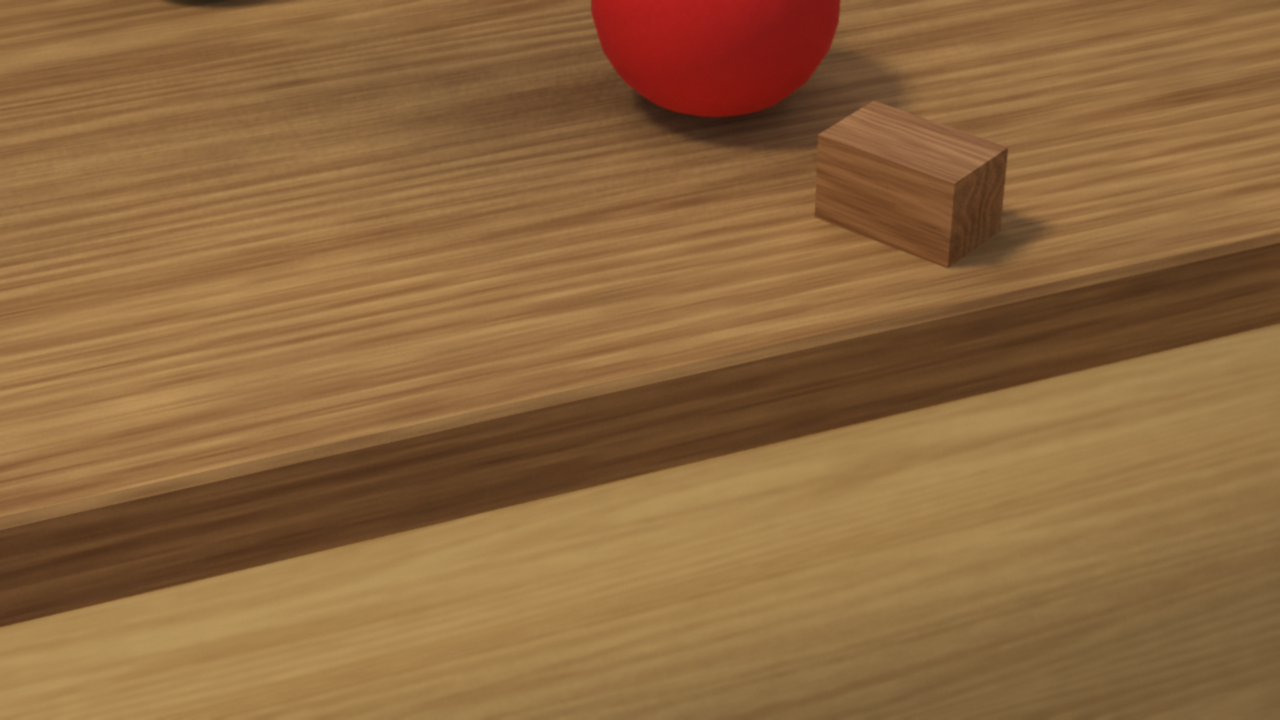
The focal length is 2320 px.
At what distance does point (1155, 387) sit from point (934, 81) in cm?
128.3

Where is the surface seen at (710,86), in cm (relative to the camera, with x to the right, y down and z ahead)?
(1.9, -7.5, 63.9)

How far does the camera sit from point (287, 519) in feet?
1.758

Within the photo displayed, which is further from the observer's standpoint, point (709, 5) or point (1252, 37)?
point (1252, 37)

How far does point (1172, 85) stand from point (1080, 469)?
1.166 m

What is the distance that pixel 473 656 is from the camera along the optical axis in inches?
64.42

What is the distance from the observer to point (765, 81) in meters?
0.641

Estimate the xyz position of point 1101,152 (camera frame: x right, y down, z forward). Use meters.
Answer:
(0.129, -0.058, 0.650)

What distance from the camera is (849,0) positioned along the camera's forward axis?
0.737 m

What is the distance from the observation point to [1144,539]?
1.748m

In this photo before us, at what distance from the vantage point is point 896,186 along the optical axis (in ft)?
1.956

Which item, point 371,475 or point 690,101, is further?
point 690,101

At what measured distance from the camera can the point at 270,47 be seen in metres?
0.709

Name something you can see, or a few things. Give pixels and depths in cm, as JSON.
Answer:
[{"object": "block", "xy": [910, 183], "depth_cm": 59.3}]

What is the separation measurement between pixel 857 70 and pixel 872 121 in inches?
3.37

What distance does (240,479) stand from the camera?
525 millimetres

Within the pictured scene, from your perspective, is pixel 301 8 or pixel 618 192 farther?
pixel 301 8

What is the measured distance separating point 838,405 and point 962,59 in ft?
0.536
